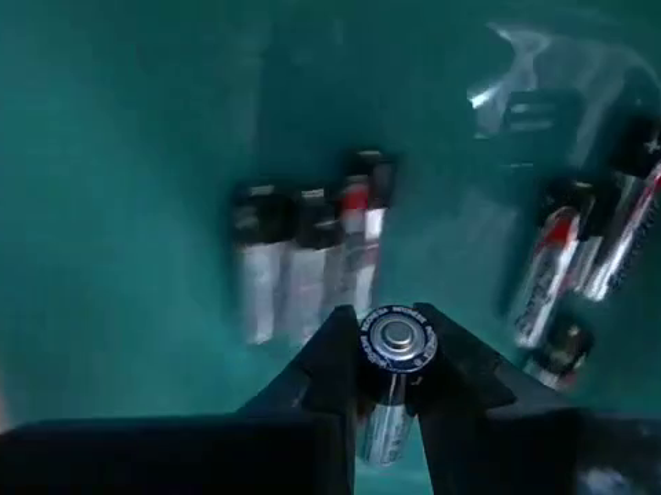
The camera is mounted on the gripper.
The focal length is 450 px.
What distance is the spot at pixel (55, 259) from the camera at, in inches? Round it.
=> 6 in
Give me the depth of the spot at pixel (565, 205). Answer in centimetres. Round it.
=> 12 cm
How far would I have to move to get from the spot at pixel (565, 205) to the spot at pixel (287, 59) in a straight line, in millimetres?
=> 82 mm
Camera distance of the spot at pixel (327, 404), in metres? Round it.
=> 0.06 m
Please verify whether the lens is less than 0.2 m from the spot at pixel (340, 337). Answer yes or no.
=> yes
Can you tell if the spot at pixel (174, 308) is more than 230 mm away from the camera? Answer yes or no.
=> no
